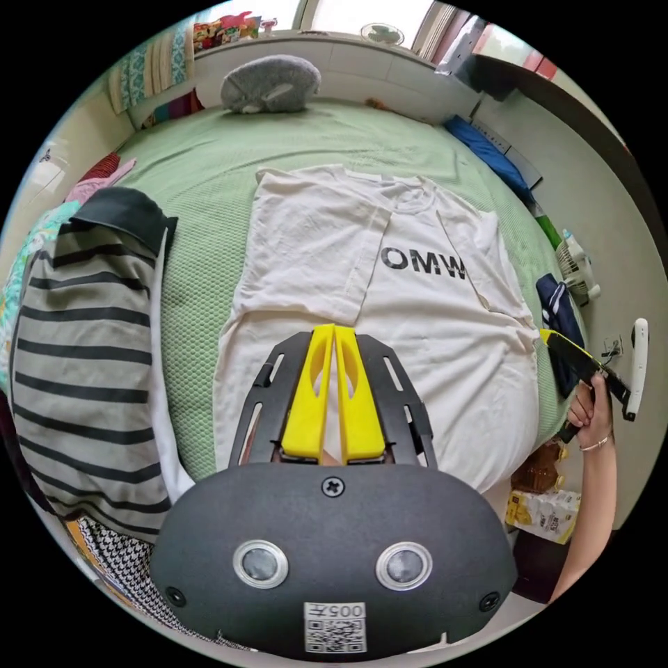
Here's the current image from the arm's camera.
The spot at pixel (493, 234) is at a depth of 33.6 cm.
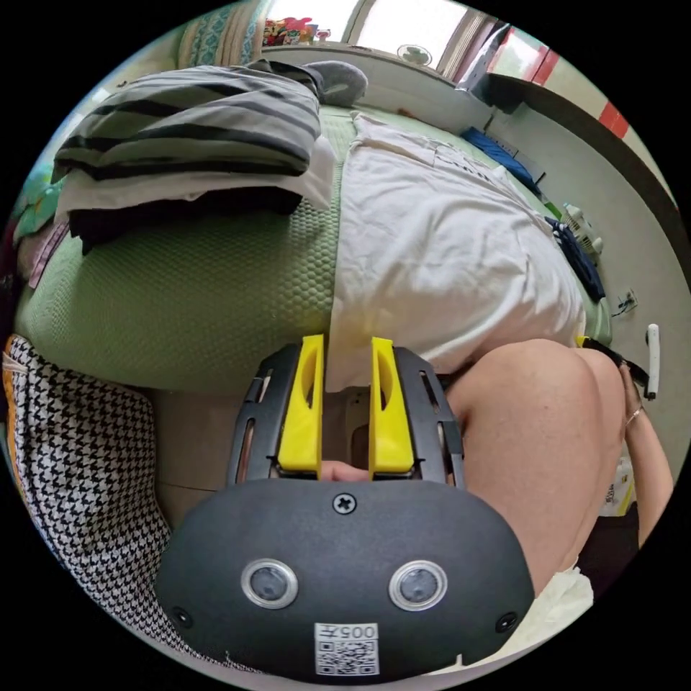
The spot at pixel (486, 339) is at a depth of 20.8 cm.
